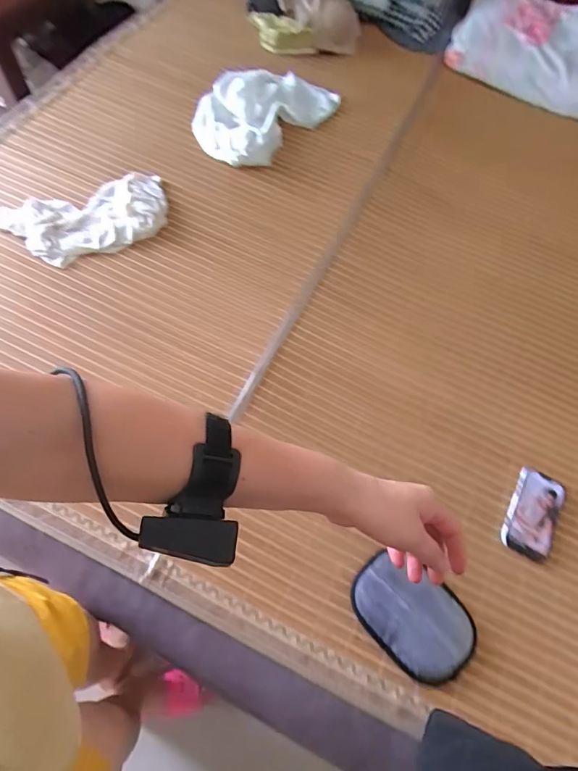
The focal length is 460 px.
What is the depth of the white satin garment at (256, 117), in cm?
111.5
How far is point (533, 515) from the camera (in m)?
0.835
